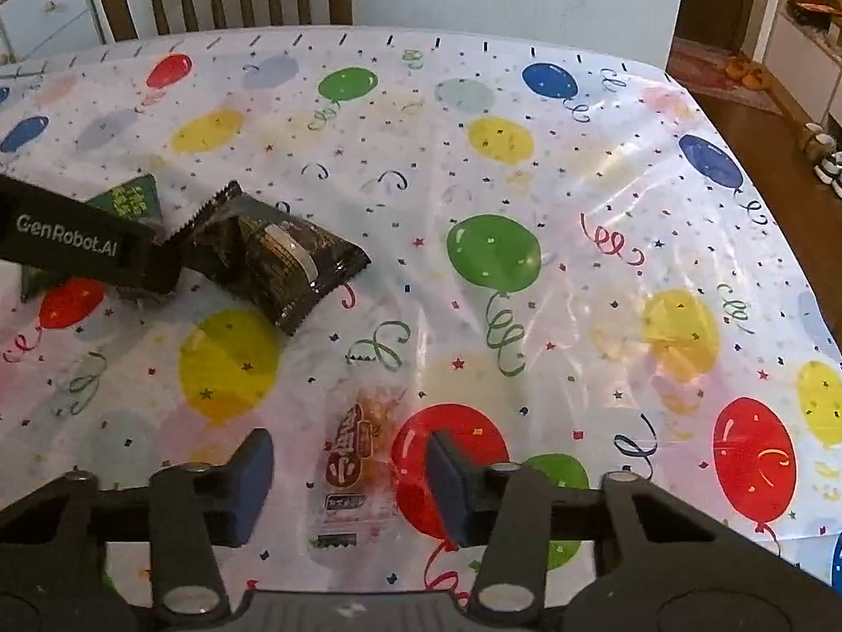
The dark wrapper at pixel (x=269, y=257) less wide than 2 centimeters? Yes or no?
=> No.
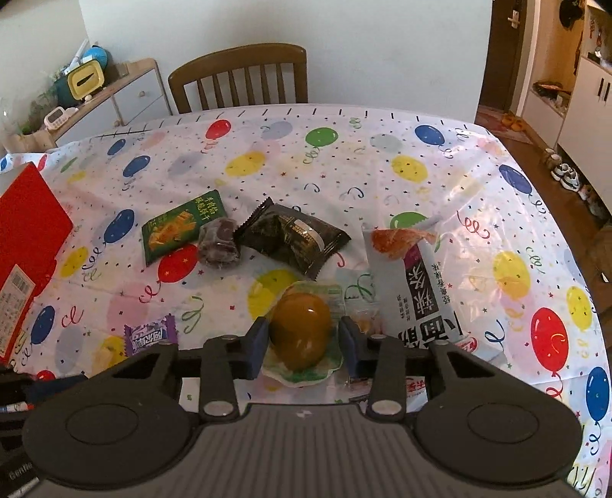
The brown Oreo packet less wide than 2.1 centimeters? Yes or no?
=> No.
